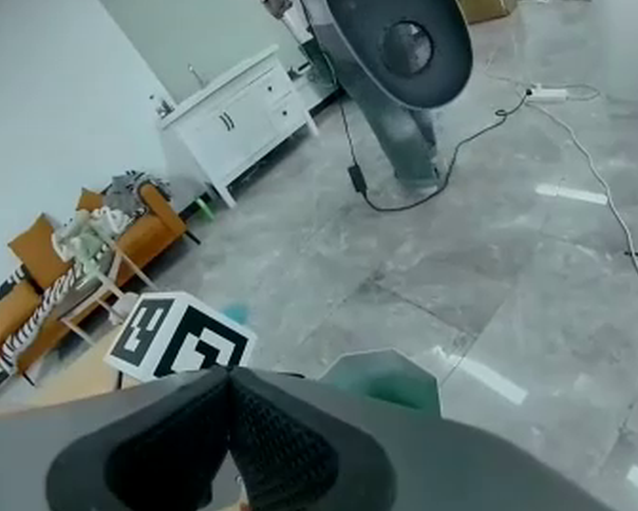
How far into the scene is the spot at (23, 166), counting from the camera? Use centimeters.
130.3 cm
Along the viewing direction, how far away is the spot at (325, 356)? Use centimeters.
87.0 cm
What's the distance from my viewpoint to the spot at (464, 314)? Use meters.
0.790 m
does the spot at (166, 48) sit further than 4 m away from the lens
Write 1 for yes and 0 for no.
0
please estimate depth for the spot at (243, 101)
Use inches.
71.4 in
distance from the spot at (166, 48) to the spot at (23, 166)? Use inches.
58.9 in
